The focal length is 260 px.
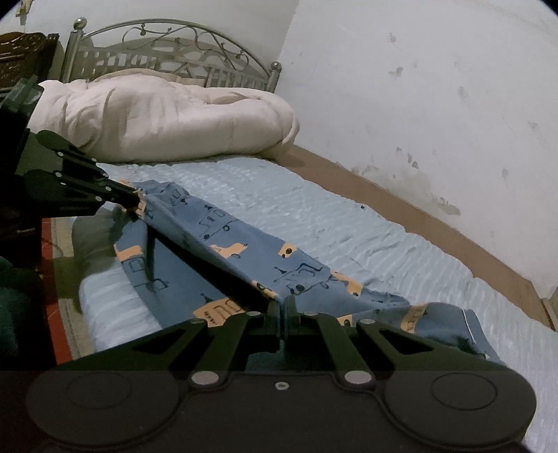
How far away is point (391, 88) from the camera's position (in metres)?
1.202

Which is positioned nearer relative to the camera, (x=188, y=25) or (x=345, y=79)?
(x=188, y=25)

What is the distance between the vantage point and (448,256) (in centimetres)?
50.8

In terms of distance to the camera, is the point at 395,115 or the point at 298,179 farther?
the point at 395,115

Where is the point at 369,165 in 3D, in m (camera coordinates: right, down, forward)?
(0.500, -0.433, 1.413)

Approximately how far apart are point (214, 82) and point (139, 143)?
1.230m

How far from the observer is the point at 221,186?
0.519 m

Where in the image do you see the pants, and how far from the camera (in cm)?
(244, 244), 26.8 cm

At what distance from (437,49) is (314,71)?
844mm

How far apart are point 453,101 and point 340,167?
77.6 centimetres

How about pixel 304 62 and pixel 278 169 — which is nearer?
pixel 278 169

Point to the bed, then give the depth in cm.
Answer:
[349,223], 53.5 cm

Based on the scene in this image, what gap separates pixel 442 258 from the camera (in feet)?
1.605

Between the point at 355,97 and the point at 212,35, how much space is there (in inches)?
38.32

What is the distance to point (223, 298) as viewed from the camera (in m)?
0.212

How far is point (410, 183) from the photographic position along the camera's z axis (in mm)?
1270

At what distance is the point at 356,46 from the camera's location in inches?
49.43

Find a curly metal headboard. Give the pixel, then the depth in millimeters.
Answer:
(168, 49), 1089 millimeters

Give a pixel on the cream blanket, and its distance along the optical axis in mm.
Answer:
[168, 118], 519 mm

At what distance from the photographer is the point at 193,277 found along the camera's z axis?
21.9 cm

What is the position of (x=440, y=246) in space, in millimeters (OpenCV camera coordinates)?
(563, 22, 808)
